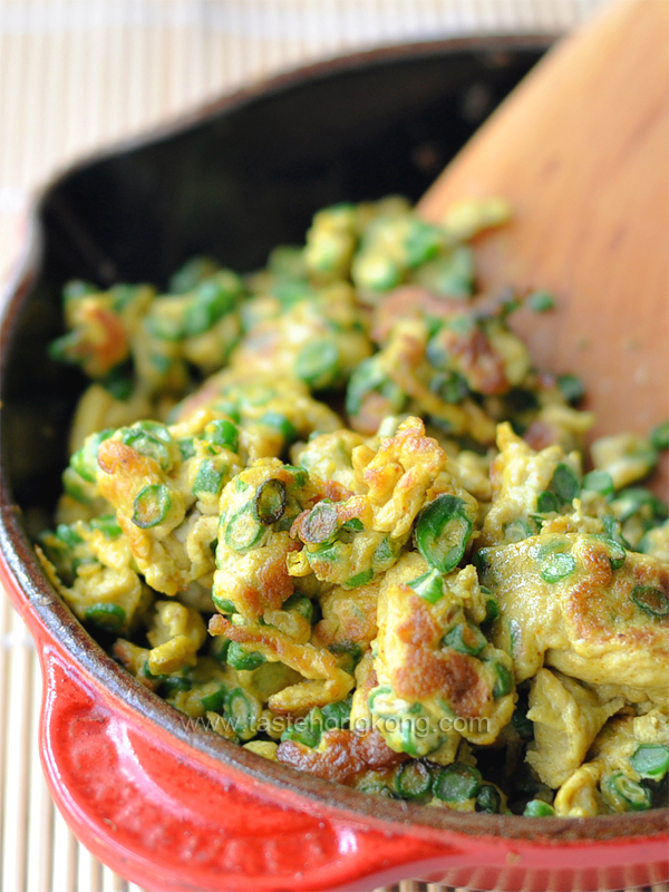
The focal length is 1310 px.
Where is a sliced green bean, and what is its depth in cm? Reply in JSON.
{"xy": [443, 532], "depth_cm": 19.2}
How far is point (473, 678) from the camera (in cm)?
18.1
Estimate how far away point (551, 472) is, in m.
0.208
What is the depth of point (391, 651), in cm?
18.1
